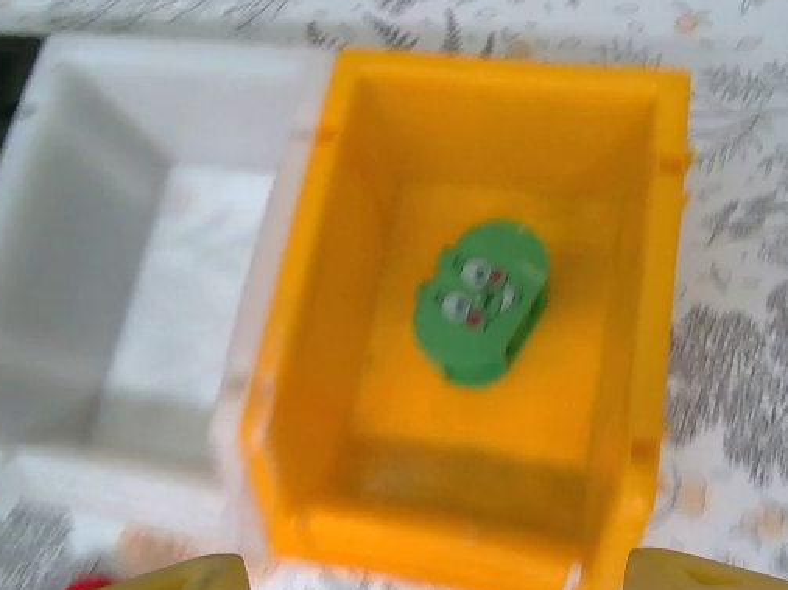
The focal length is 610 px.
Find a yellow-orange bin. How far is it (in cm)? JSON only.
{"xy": [506, 489], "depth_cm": 24.1}
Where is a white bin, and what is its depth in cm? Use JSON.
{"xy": [98, 337], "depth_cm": 27.2}
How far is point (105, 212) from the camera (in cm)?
26.5
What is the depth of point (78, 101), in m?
0.241
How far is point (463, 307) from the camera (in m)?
0.227
